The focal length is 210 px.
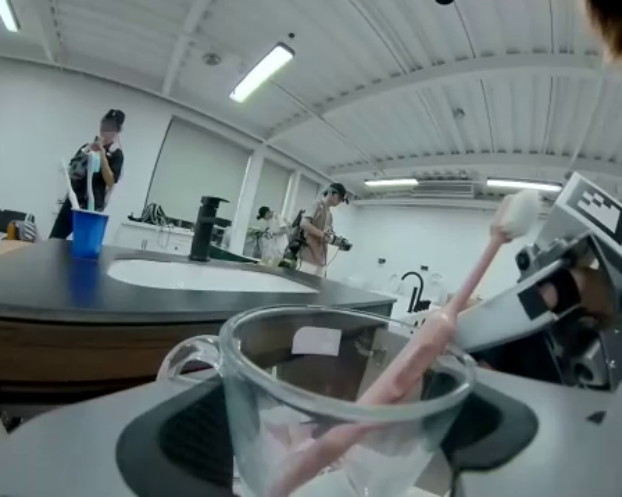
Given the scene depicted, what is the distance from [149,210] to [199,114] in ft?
6.093

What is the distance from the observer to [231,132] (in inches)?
139.04

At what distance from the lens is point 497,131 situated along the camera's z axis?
6.357 feet

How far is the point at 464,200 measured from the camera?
3.579 m

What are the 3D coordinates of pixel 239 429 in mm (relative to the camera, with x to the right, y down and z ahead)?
(-27, 65, 59)

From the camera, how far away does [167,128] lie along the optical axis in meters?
2.857

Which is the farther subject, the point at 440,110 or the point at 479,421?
the point at 440,110

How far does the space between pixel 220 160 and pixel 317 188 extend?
93.12 inches

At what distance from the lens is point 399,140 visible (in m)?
3.055

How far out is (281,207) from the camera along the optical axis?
15.175 ft

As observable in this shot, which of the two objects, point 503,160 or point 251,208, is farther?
point 251,208

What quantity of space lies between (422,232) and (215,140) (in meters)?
4.639

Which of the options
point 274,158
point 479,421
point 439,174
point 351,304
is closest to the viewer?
point 479,421

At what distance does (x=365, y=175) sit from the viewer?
4550 mm

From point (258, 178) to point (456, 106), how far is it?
11.683 ft

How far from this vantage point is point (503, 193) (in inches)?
128.57

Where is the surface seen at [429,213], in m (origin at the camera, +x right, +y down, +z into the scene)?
(2.683, -0.845, 4.329)

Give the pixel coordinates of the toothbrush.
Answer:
(438, 336)

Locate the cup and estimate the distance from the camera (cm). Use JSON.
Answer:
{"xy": [333, 446], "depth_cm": 4.9}
